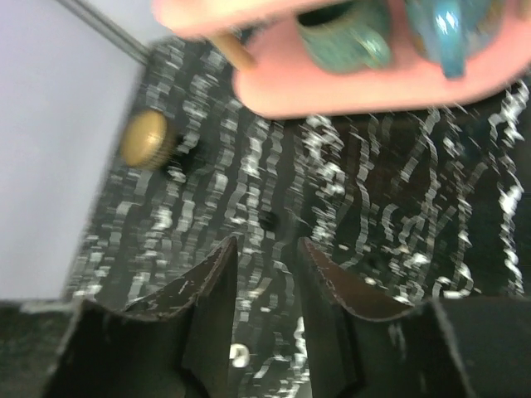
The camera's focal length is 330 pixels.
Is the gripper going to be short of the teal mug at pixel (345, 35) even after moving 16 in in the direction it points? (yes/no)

No.

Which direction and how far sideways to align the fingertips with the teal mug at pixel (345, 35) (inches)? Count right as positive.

3.3

